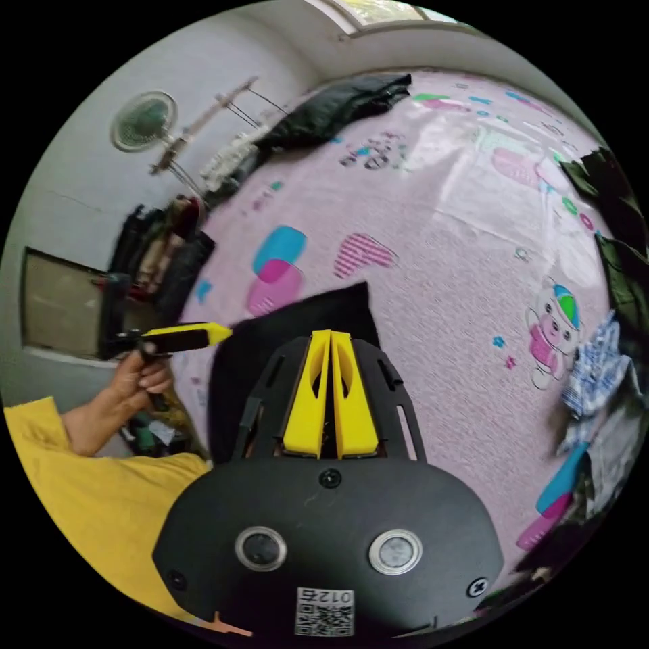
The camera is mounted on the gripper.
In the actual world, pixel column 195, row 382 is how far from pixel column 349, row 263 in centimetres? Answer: 48.3
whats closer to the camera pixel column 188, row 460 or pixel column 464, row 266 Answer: pixel column 464, row 266
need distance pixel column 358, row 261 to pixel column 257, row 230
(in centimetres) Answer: 31.6
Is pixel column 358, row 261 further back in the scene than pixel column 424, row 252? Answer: yes
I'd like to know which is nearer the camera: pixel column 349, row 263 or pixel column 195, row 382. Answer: pixel column 349, row 263
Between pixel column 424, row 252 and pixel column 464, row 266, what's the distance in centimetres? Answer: 5.9
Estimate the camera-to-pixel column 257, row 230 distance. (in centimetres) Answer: 43.1
